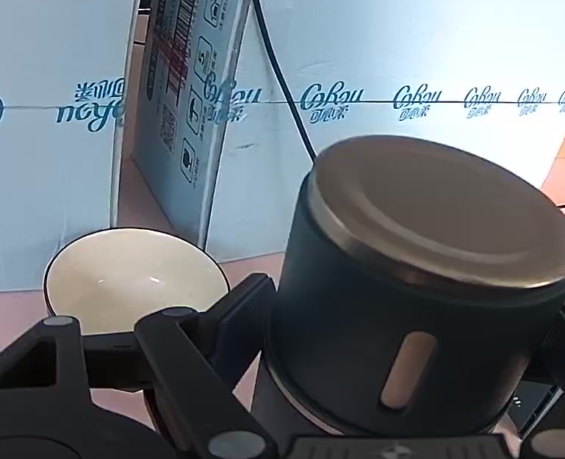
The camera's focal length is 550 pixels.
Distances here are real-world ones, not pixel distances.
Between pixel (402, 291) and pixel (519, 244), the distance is 2.8 cm.
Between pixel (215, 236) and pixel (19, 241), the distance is 14.4 cm.
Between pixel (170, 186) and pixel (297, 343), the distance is 33.9 cm.
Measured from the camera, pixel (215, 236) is 40.2 cm away.
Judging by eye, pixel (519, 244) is 10.0 cm from the camera.
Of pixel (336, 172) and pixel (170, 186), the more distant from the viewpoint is pixel (170, 186).
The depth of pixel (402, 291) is 9.0 cm.
